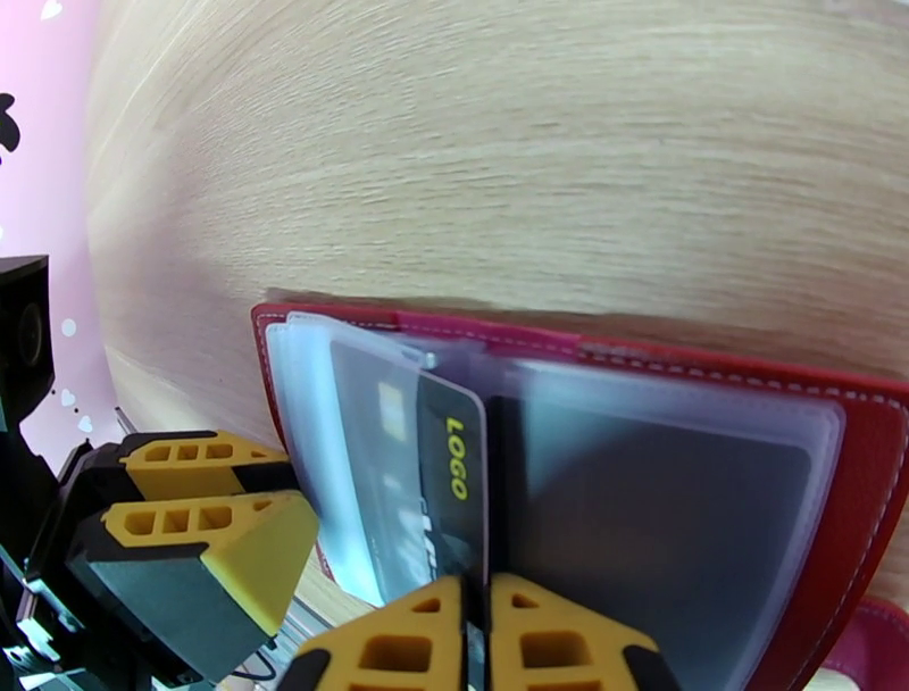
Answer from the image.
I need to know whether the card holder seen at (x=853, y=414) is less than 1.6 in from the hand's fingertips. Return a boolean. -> false
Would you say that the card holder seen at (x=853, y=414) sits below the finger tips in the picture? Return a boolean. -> false
